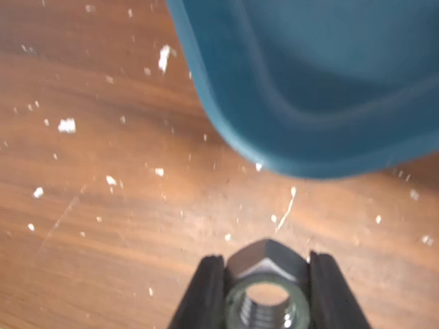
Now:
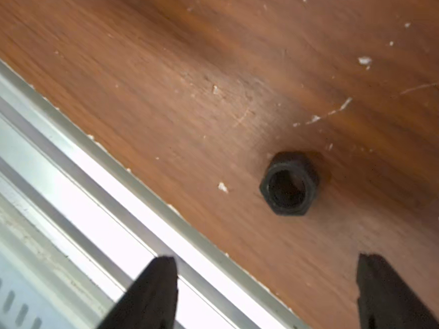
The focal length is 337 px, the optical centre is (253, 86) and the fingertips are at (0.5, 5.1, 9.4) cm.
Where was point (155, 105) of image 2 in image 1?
[117, 319]
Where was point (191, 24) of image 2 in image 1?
[123, 254]
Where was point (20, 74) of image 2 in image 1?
out of view
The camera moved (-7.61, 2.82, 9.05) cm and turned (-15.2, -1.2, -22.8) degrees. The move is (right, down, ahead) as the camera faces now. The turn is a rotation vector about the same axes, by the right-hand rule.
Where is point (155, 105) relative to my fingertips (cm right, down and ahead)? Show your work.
Same point in image 1: (117, 319)
Lens distortion: small
With the camera's turn undone = (117, 319) rotated by (15.2, 1.2, 22.8) degrees = (85, 148)
Shift in x = 85 − 155 = -70 px
Pixels from centre = 85 − 253 = -168 px
Depth = (focal length × move right − pixels from centre × move ahead) / shift = (337 × (-7.61) − (-168) × 9.05) / (-70) = (-2564.57 − (-1520.4)) / (-70) = -1044.17 / (-70) = 14.9 cm
Right of the camera = (x − centre x) × depth / focal length = (155 − 253) × 14.9 / 337 = -4.3 cm
Down from the camera = (y − centre y) × depth / focal length = (105 − 86) × 14.9 / 337 = 0.8 cm
From the fingertips = (right, down, depth) − fingertips = (-4.3, 0.8, 14.9) − (0.5, 5.1, 9.4) = (-4.8, -4.3, 5.5) cm
Is that point where the fingertips would close? no
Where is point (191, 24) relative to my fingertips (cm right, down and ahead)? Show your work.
Same point in image 1: (123, 254)
Lens distortion: small
With the camera's turn undone = (123, 254) rotated by (15.2, 1.2, 22.8) degrees = (106, 99)
Shift in x = 106 − 191 = -85 px
Pixels from centre = 106 − 253 = -147 px
Depth = (focal length × move right − pixels from centre × move ahead) / shift = (337 × (-7.61) − (-147) × 9.05) / (-85) = (-2564.57 − (-1330.35)) / (-85) = -1234.22 / (-85) = 14.5 cm
Right of the camera ≈ -2.7 cm
Down from the camera ≈ -2.5 cm
From the fingertips = (right, down, depth) − fingertips = (-2.7, -2.5, 14.5) − (0.5, 5.1, 9.4) = (-3.2, -7.6, 5.1) cm
Is that point where the fingertips would close? no
